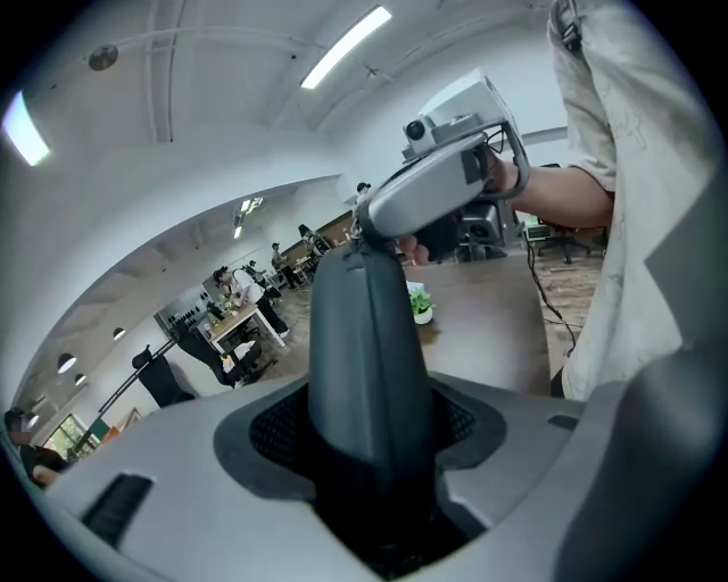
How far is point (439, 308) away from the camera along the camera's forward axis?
1.750 ft

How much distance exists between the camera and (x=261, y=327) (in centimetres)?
355.4

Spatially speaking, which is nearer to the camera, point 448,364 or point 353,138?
point 448,364

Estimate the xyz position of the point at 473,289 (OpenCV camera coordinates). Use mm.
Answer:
(386, 2, 532)

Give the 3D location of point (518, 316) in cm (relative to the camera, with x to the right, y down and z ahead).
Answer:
(40.4, 7.3, 35.1)

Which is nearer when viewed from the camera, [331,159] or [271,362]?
[271,362]

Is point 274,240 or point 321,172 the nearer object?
point 321,172

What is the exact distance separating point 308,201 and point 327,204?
0.672 meters

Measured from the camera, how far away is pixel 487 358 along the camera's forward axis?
1.025 feet

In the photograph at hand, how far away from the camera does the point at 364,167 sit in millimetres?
2952

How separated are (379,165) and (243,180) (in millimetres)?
2305

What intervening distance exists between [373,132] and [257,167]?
2.084 metres

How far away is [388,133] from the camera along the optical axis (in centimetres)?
234.5

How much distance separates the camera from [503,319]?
369mm

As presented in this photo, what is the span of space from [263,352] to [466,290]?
3.001m

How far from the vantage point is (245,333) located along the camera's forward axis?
3356 mm

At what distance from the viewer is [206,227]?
4.240 metres
